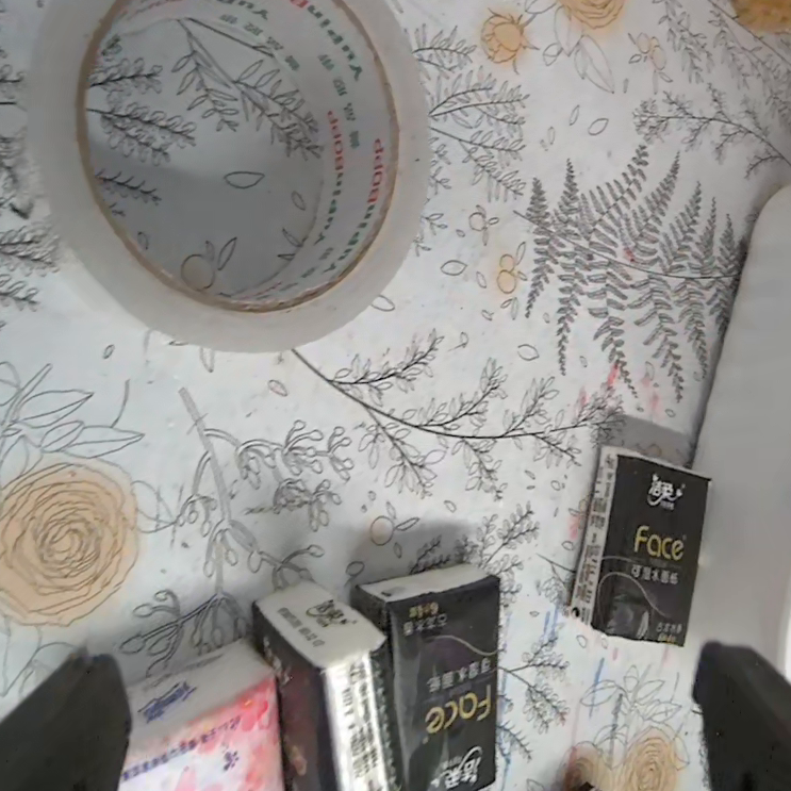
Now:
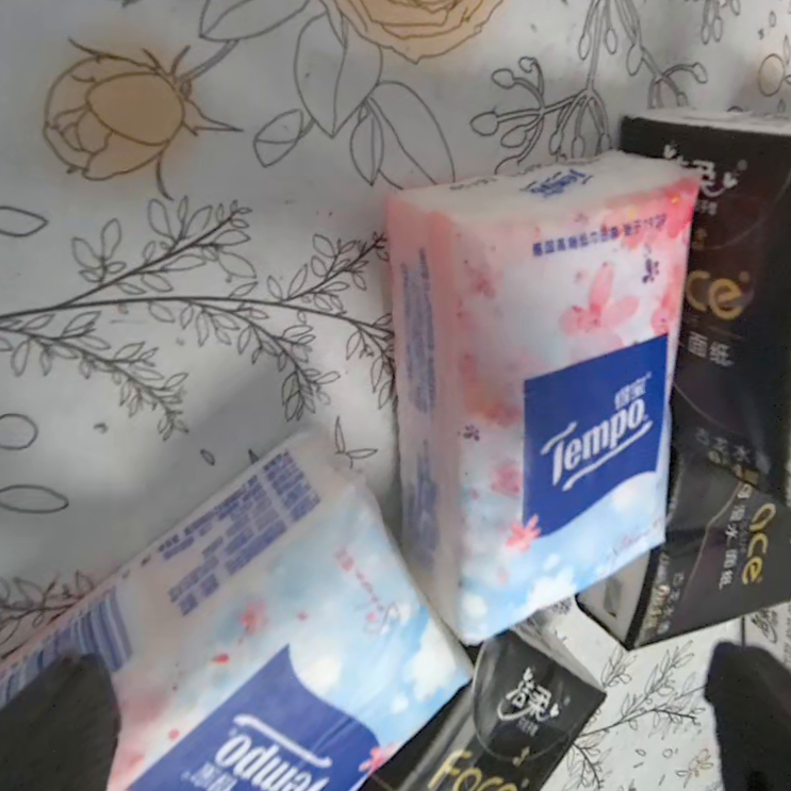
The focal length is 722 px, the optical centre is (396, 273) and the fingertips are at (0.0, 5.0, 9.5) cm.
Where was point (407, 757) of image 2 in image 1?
out of view
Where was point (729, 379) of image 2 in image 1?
out of view
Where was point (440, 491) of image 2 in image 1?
out of view
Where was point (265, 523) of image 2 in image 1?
out of view
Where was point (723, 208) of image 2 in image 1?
[288, 694]
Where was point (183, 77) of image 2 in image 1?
out of view
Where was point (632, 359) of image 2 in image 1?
out of view
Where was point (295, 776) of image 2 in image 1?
out of view
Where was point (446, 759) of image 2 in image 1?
out of view
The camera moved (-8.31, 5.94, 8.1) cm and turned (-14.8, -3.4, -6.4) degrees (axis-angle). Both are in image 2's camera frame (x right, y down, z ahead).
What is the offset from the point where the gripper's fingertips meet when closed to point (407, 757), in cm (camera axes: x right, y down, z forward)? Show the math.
Same point in image 1: out of view, so can't triangulate
Depth ~ 13.8 cm
Right of the camera ~ 0.2 cm
Down from the camera ~ 8.7 cm
Offset = (right, down, depth) - fingertips = (0.2, 8.7, 13.8) - (0.0, 5.0, 9.5) = (0.2, 3.7, 4.3) cm
Is that point where the fingertips would close? no
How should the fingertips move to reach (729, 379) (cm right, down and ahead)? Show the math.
Same point in image 1: out of view, so can't triangulate
Depth ~ 13.4 cm
Right of the camera ~ 6.2 cm
Down from the camera ~ 1.8 cm
Offset = (right, down, depth) - fingertips = (6.2, 1.8, 13.4) - (0.0, 5.0, 9.5) = (6.2, -3.2, 3.9) cm
Is that point where the fingertips would close? no
